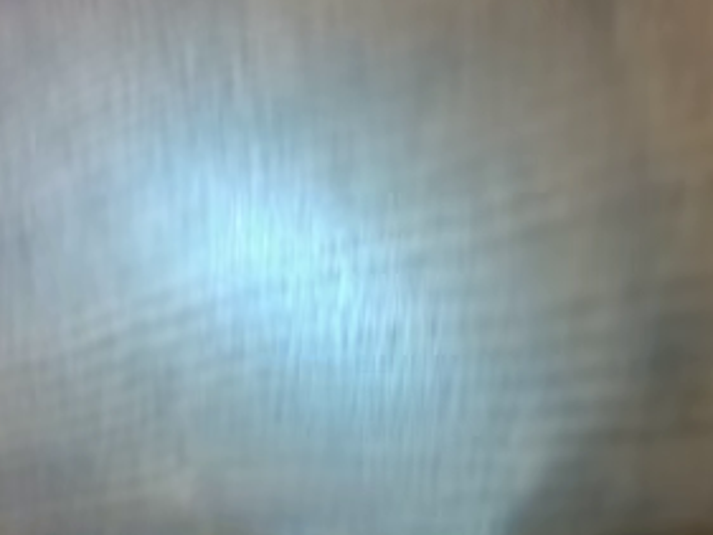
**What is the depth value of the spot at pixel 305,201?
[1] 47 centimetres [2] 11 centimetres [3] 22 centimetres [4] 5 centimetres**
[2]

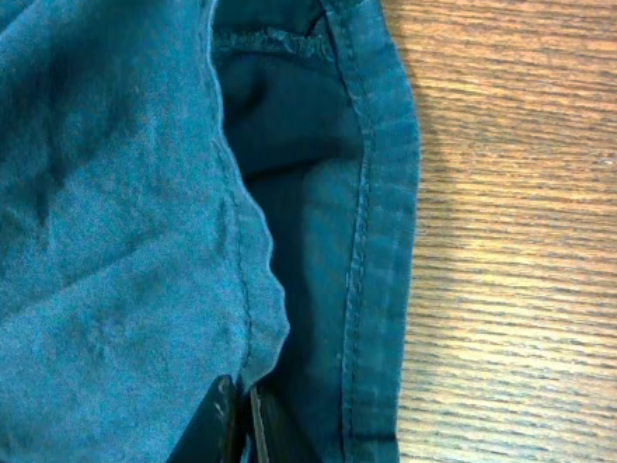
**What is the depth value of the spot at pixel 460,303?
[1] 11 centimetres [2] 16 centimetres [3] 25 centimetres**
[1]

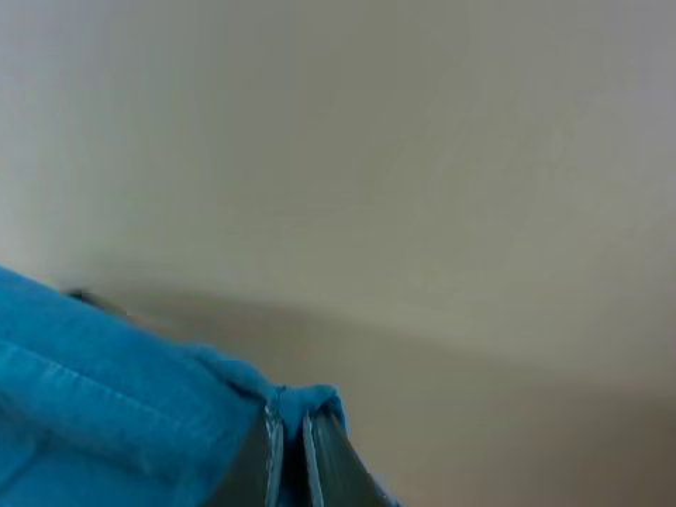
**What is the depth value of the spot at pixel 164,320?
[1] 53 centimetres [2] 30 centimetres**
[1]

